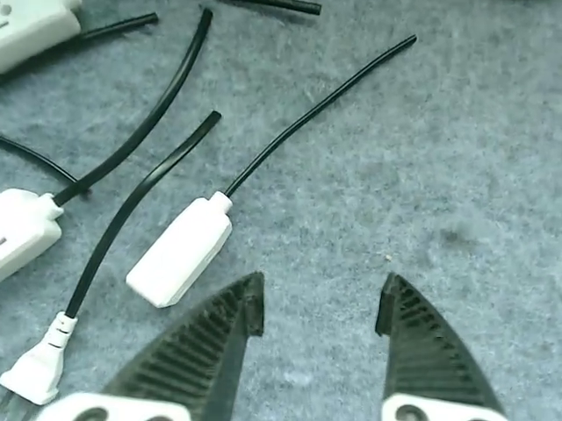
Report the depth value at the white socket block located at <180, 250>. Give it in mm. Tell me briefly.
Close to 171mm.

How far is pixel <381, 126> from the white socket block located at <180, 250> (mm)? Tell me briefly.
Straight line: 120mm.

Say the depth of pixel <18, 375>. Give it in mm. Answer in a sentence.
The depth is 177mm.

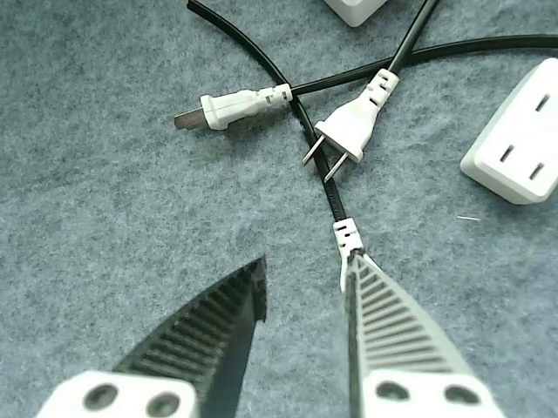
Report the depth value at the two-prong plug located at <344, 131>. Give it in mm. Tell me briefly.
Close to 165mm.

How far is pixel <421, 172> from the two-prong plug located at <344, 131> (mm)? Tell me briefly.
Straight line: 38mm.

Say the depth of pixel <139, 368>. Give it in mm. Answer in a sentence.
The depth is 82mm.

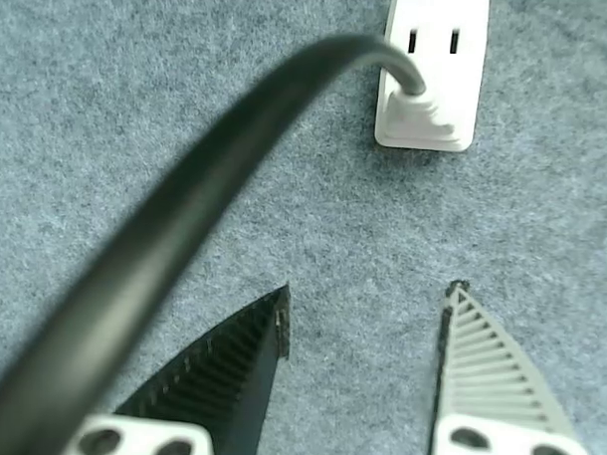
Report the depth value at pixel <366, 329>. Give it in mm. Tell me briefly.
Close to 171mm.

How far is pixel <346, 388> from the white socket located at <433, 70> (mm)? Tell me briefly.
Straight line: 121mm.

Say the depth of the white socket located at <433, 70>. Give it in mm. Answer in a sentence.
The depth is 127mm.

